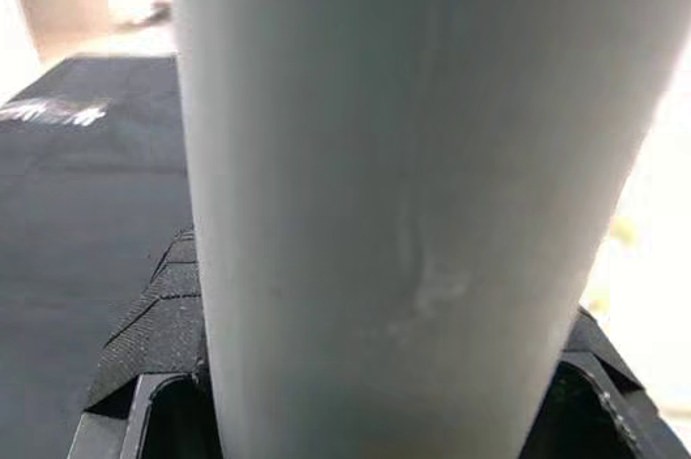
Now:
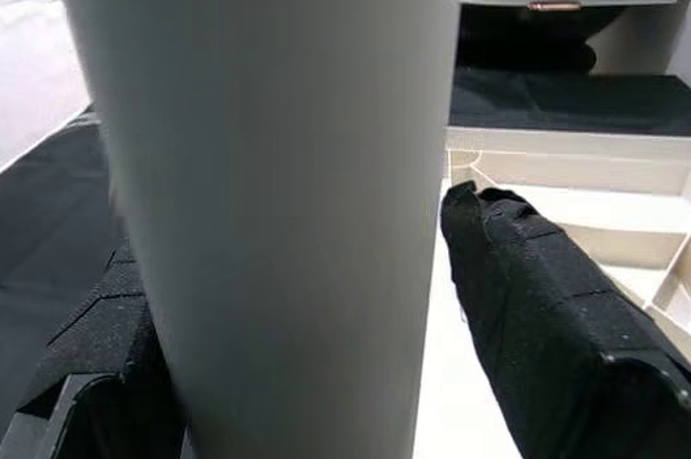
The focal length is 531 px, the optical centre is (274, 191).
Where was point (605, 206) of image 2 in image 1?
hidden
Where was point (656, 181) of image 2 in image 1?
hidden
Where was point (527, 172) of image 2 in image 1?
hidden
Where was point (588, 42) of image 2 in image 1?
hidden
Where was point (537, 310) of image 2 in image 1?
on the gripper
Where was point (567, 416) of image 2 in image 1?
on the gripper
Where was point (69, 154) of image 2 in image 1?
out of view
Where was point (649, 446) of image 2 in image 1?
on the gripper
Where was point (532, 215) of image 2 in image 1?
on the gripper
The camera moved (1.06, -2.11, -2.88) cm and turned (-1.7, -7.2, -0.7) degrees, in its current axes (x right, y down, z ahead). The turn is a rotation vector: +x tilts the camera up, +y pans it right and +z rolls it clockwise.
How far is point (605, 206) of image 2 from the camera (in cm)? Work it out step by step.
Same point in image 1: hidden, so can't triangulate
Estimated depth ≈ 45.1 cm
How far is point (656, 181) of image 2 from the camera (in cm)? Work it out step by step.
Same point in image 1: hidden, so can't triangulate
Estimated depth ≈ 46.8 cm
